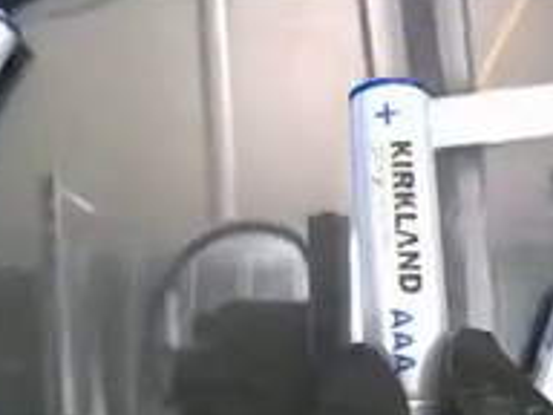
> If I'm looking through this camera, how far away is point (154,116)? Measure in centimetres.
It's roughly 16.9 cm from the lens.
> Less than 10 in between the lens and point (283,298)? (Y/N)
Y
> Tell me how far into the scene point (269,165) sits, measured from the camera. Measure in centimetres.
Maybe 16.8 cm.
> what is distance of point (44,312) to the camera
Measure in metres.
0.160 m, roughly.
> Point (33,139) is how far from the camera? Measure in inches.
Point (33,139) sits about 6.6 in away.
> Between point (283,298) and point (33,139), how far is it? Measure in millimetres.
Best guess: 52 mm.
